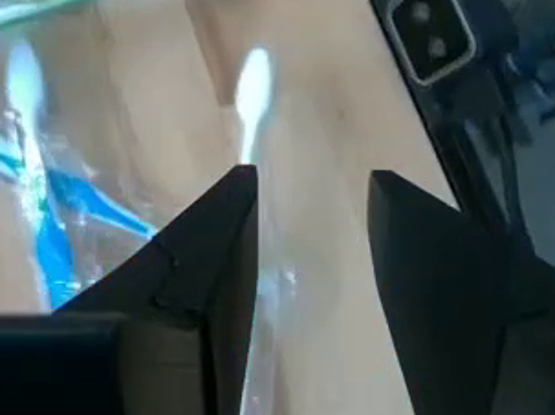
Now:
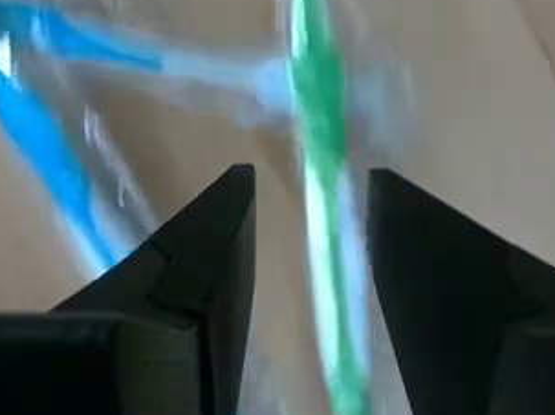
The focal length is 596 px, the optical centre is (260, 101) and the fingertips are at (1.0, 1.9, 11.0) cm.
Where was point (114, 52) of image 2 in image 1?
[120, 216]
